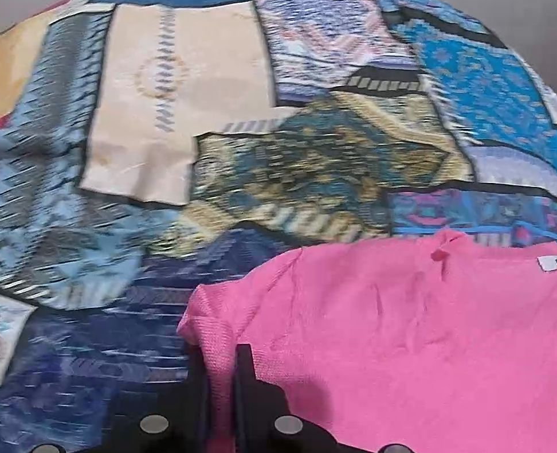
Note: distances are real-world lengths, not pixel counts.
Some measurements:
the point at [407, 288] ↔ the point at [469, 170] distance - 13 centimetres.
estimated depth of the point at [89, 106] - 28 centimetres.
the point at [352, 46] depth (from camera) - 36 centimetres.
the point at [469, 170] camera depth - 23 centimetres.
depth to the point at [407, 288] - 15 centimetres.
